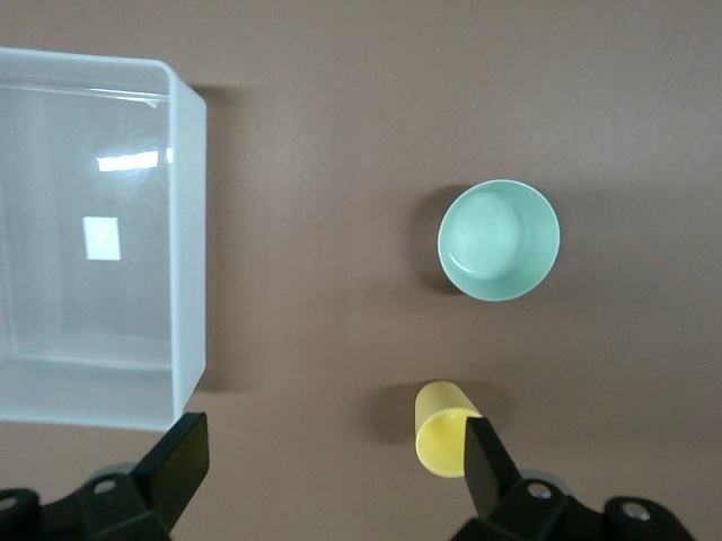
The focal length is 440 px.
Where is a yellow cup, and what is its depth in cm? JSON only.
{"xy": [445, 408], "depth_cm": 42.8}
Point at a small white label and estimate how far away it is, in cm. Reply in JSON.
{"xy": [102, 230], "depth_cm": 46.4}
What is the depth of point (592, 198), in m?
0.463
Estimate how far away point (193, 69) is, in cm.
43.0
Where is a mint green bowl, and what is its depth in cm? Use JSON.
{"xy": [500, 230], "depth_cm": 46.7}
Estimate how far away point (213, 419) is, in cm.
51.3
